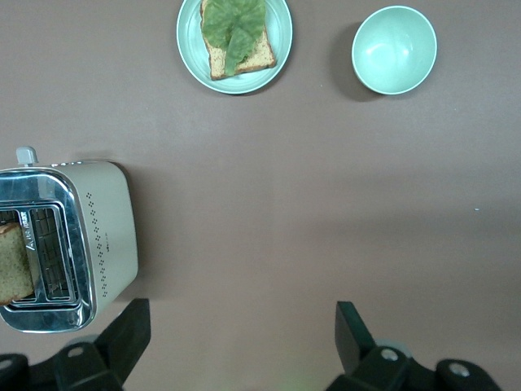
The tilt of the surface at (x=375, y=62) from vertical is 85 deg.
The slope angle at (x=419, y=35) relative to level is 55 deg.
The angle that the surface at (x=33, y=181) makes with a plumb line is 88 deg.
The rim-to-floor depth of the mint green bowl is 40 millimeters.
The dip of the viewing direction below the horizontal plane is 80 deg.
